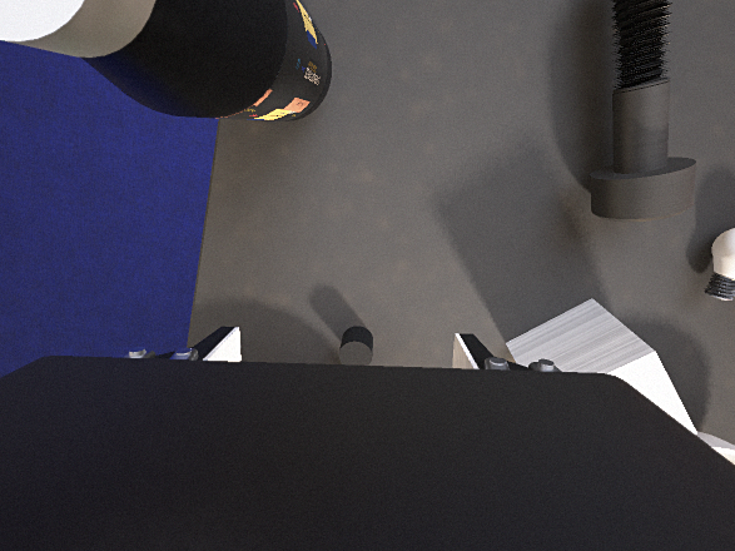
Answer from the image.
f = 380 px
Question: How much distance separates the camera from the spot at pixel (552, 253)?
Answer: 205 mm

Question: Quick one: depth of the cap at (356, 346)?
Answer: 211 mm

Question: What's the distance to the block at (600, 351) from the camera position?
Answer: 180 mm

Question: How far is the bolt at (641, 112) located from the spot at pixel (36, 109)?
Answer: 1178 mm

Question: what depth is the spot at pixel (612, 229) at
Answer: 198 mm

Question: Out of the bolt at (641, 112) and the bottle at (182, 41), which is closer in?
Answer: The bottle

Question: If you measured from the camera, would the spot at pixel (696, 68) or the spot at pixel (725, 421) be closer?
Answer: The spot at pixel (696, 68)

